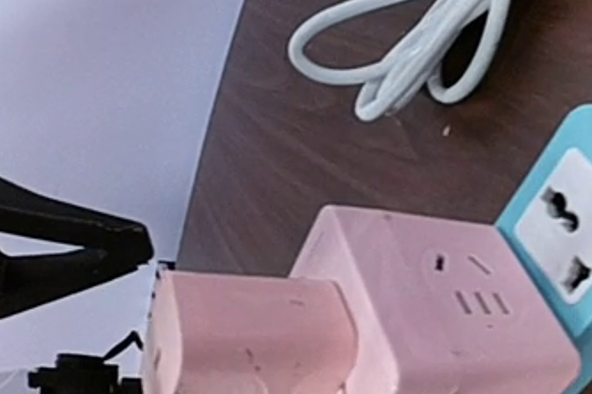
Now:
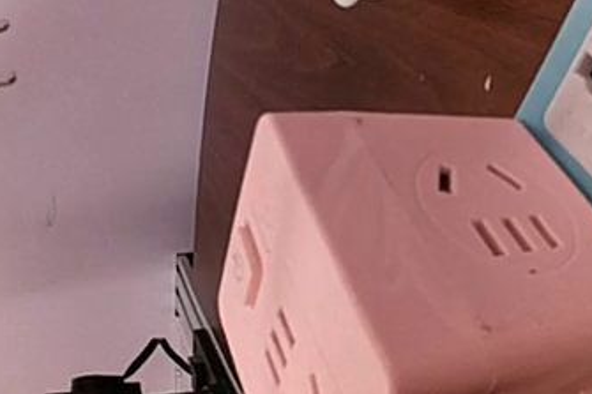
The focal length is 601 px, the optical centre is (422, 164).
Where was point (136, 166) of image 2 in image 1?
[136, 174]
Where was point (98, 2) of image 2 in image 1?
[126, 23]
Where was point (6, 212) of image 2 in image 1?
hidden
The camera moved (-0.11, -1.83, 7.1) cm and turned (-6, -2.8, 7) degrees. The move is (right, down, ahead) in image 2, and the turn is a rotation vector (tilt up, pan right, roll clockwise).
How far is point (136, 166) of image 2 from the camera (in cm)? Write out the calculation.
In image 1: (136, 174)
Lens distortion: too large to triangulate
Depth by eye ≈ 53.6 cm
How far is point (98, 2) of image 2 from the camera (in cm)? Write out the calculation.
In image 1: (126, 23)
Lens distortion: too large to triangulate
Depth by eye ≈ 45.6 cm
